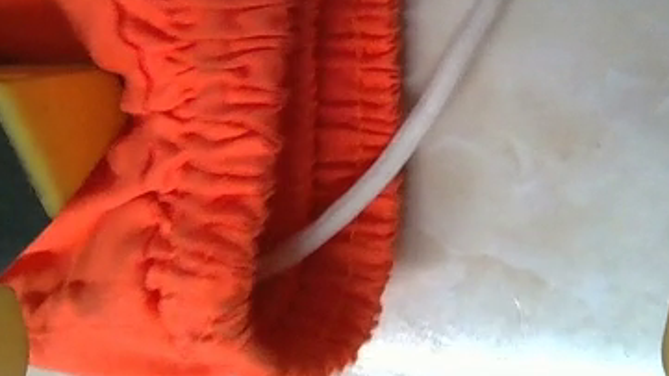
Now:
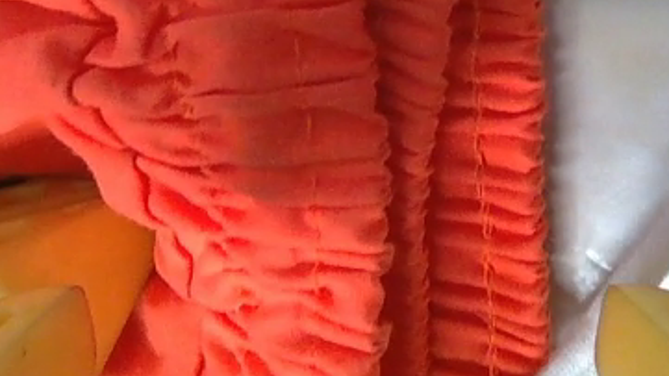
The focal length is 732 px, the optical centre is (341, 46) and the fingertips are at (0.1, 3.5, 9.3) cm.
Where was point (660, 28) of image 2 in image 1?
out of view
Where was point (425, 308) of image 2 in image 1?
[312, 111]
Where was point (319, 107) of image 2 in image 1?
out of view
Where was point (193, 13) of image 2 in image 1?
out of view
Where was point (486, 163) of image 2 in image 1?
[359, 1]
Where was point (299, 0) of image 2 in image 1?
out of view
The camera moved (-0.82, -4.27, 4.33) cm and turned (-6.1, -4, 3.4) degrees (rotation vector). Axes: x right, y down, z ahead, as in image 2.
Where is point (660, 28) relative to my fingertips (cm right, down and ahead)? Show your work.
Match in image 1: out of view, so can't triangulate
Estimated depth ≈ 9.5 cm
Right of the camera = (x − centre x) × depth / focal length = (660 − 341) × 9.5 / 732 = 4.1 cm
Down from the camera = (y − centre y) × depth / focal length = (28 − 46) × 9.5 / 732 = -0.2 cm
From the fingertips = (right, down, depth) − fingertips = (4.1, -0.2, 9.5) − (0.1, 3.5, 9.3) = (4.0, -3.7, 0.2) cm
Between the fingers? no
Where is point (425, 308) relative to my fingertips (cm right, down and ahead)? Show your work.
Match in image 1: (312, 111)
Lens distortion: small
With the camera's turn undone = (312, 111) rotated by (6.1, 4, -3.4) degrees = (365, 33)
Shift in y = 33 − 308 = -275 px
Pixels from centre = 33 − 46 = -13 px
Depth = (focal length × move down − pixels from centre × move ahead) / shift = (732 × (-4.27) − (-13) × 4.33) / (-275) = (-3125.64 − (-56.29)) / (-275) = -3069.35 / (-275) = 11.2 cm
Right of the camera = (x − centre x) × depth / focal length = (425 − 341) × 11.2 / 732 = 1.3 cm
Down from the camera = (y − centre y) × depth / focal length = (308 − 46) × 11.2 / 732 = 4.0 cm
From the fingertips = (right, down, depth) − fingertips = (1.3, 4.0, 11.2) − (0.1, 3.5, 9.3) = (1.2, 0.5, 1.9) cm
Between the fingers? maybe
